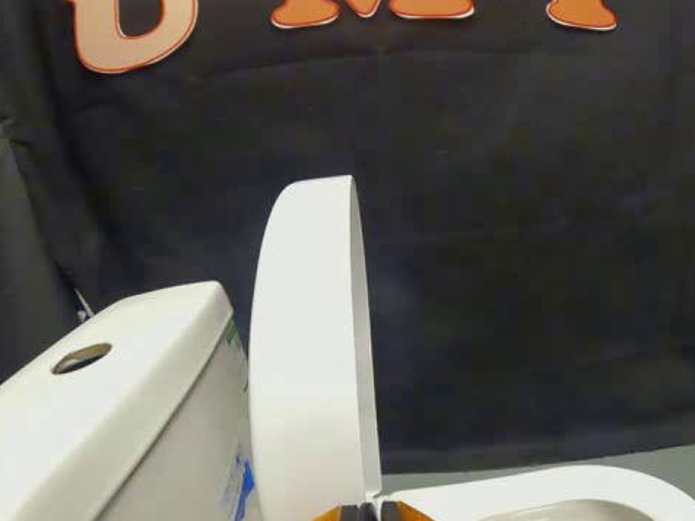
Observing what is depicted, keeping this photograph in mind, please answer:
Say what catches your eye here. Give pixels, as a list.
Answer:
- toilet lid (311, 346)

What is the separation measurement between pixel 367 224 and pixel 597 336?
61.2cm

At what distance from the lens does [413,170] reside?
35.79 inches

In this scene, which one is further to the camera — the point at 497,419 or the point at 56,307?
the point at 497,419

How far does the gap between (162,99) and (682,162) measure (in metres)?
1.13

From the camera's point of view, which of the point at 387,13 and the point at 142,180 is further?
the point at 142,180

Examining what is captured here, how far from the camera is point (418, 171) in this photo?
2.980 feet

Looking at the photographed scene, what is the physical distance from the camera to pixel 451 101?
0.87m

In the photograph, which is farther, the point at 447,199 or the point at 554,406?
the point at 554,406

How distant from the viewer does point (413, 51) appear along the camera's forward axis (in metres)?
0.84

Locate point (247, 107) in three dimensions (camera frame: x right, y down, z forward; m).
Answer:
(-0.194, -0.346, 0.876)

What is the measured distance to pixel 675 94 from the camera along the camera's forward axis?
850mm

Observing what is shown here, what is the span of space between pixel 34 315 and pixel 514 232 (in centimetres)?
103.0

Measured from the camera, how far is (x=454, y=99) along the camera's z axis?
86.8 centimetres

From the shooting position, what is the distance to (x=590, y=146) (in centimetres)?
88.7

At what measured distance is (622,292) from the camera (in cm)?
96.2

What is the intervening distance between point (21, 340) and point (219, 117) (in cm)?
66.1

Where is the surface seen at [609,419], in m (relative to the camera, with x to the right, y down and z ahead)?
(0.695, 0.462, 1.060)
